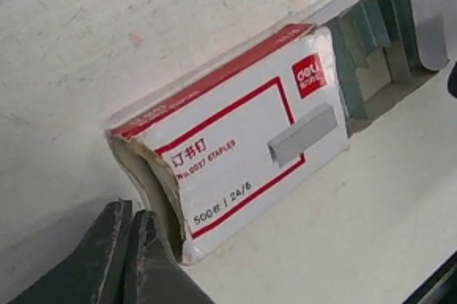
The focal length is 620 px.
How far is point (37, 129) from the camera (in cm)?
14.0
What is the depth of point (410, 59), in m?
0.210
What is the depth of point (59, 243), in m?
0.147
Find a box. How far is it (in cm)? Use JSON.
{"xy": [227, 142], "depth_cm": 15.6}
